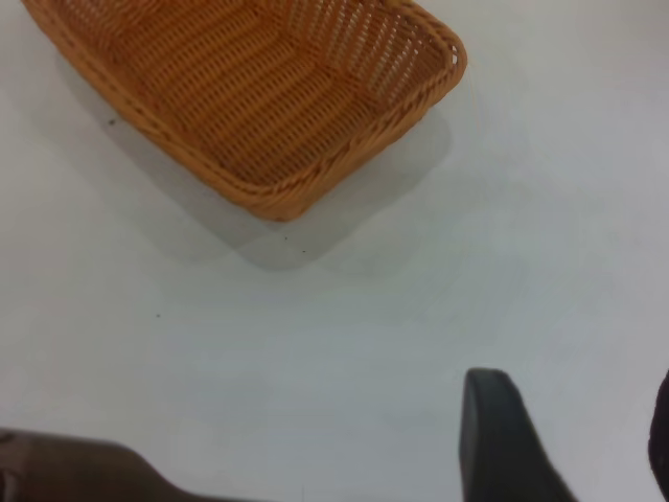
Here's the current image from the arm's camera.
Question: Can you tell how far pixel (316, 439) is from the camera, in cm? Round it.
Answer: It's roughly 40 cm from the lens.

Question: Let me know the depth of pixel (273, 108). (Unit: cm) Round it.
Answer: That's 50 cm.

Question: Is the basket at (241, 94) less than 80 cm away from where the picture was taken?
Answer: Yes.

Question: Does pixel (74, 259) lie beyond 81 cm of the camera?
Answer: No.

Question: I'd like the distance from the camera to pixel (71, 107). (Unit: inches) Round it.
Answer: That's 20 in.

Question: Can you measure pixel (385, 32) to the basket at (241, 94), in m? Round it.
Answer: 0.12 m or so.

